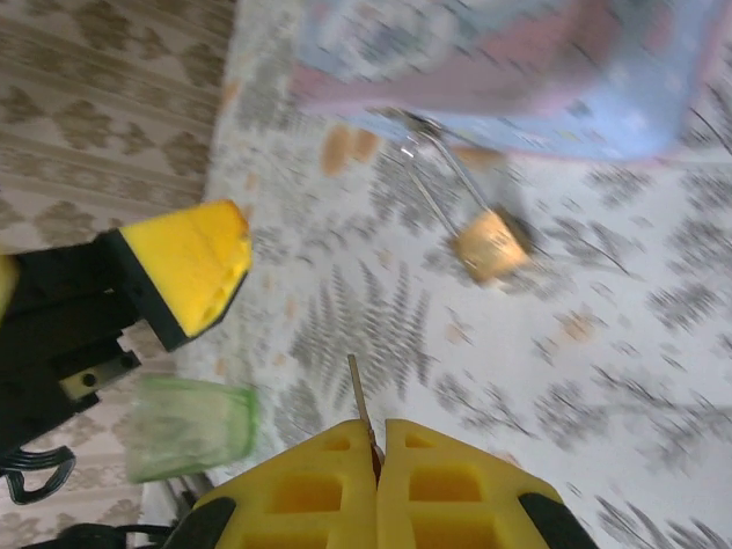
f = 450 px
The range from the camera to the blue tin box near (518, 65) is 11.8 centimetres.
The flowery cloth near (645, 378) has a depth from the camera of 15.0 centimetres.
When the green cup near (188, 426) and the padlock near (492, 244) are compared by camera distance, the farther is the green cup.
